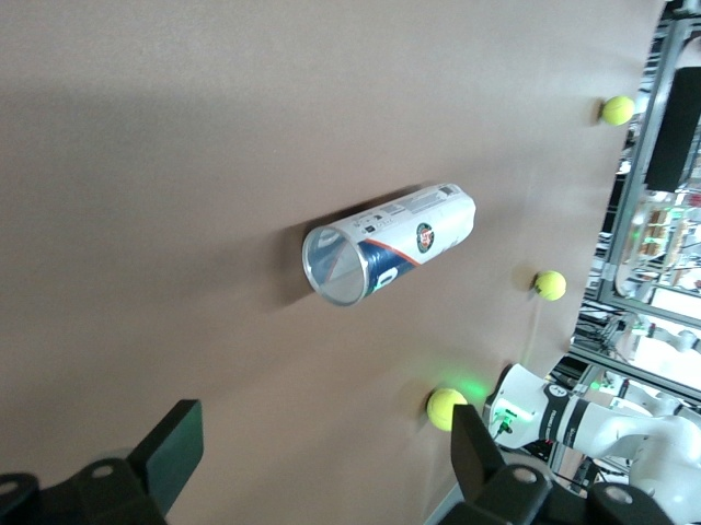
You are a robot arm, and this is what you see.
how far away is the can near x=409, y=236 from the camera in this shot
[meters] Somewhere near 0.401 meters.
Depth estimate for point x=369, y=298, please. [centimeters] 50.1 centimeters.
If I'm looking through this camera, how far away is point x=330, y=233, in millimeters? Estimated at 376 millimeters.
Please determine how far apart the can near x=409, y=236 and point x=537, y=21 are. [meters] 0.470 meters or so.
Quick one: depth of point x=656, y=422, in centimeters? That's 87.3 centimeters.
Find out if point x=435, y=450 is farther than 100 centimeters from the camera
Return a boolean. false
